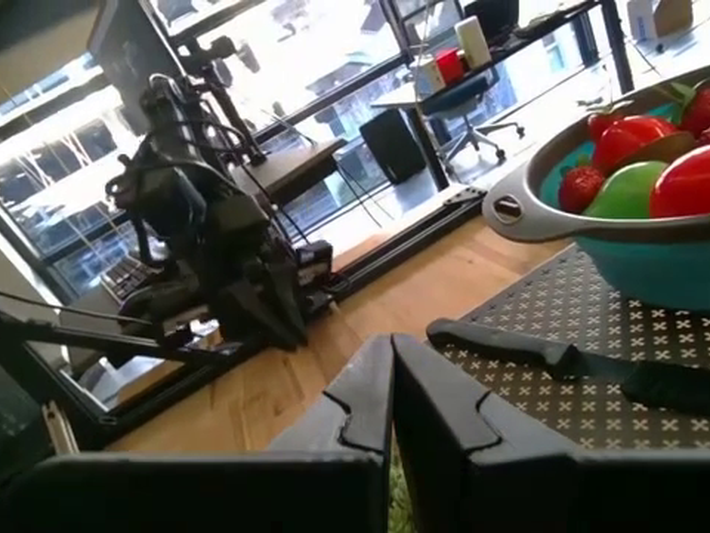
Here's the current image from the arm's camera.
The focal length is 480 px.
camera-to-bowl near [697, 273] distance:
0.22 metres
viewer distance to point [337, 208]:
3.81 metres
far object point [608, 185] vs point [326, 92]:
point [326, 92]
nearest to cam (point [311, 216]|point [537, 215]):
point [537, 215]
